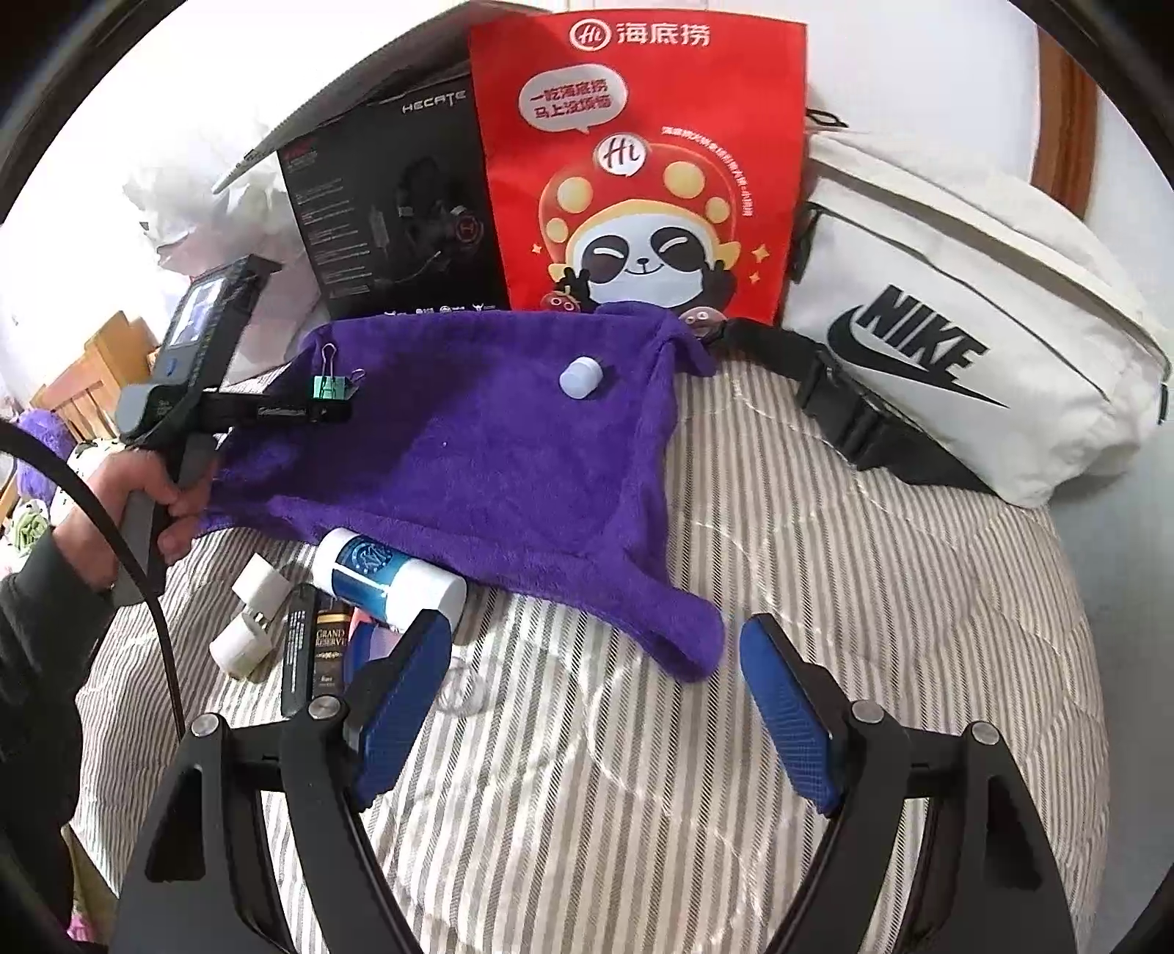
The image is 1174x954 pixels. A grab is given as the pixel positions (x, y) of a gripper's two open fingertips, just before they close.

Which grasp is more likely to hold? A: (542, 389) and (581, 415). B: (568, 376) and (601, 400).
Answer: B

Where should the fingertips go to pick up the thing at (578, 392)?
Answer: [[555, 371], [612, 409]]

